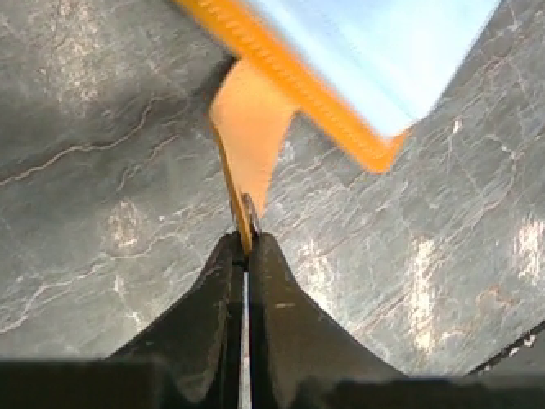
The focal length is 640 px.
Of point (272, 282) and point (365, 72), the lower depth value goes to point (272, 282).
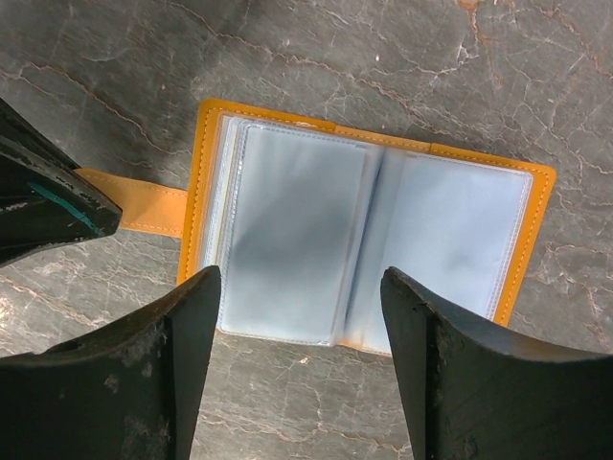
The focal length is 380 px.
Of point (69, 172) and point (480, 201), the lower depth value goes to point (69, 172).
